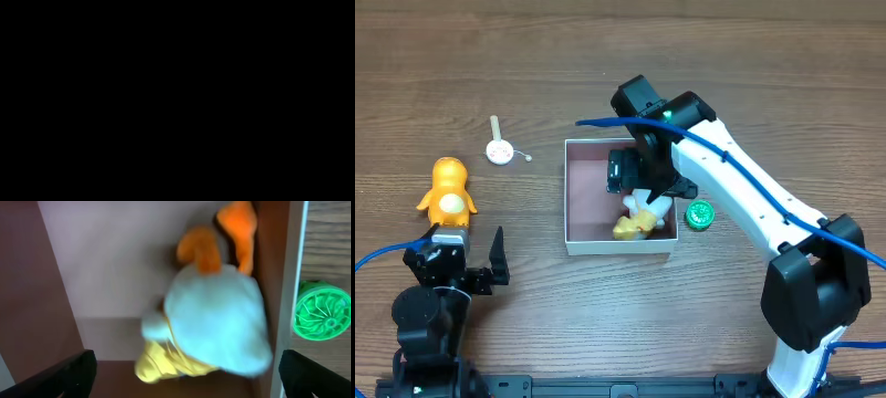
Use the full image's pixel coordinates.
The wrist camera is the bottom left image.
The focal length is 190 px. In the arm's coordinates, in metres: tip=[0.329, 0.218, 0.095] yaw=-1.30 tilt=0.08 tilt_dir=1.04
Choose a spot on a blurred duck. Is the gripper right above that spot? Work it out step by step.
Blurred duck: pixel (216, 320)
Where the gripper would land: (188, 323)
Error right in the image ≈ 0.019 m
Error up in the image ≈ 0.003 m
Image right, in the arm's axes = (cos(yaw), sin(yaw)) = (cos(-1.30), sin(-1.30)) = (0.267, -0.964)
Image up, in the arm's axes = (-sin(yaw), cos(yaw)) = (0.964, 0.267)
Move = error right × image right + error up × image up = 0.019 × (0.267, -0.964) + 0.003 × (0.964, 0.267) = (0.008, -0.018) m
New position = tip + move = (0.329, 0.218) + (0.008, -0.018) = (0.337, 0.200) m
Length of the move = √(0.008² + (-0.018)²) = 0.01970 m
Lined up (within 0.02 m)? 0.01970 < 0.02, so yes
